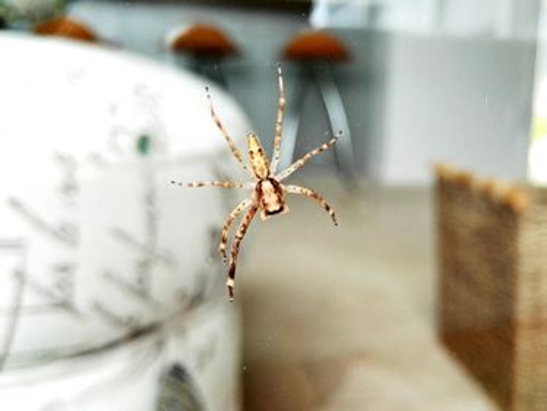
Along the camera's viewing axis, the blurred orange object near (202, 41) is 4.79 metres out.
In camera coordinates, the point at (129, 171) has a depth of 4.14 metres.
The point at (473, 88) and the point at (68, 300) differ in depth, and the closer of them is the point at (68, 300).
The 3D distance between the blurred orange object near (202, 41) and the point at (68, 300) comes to 1.56 metres.
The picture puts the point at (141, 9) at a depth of 5.09 metres.
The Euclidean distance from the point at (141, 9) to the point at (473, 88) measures 1.94 metres.
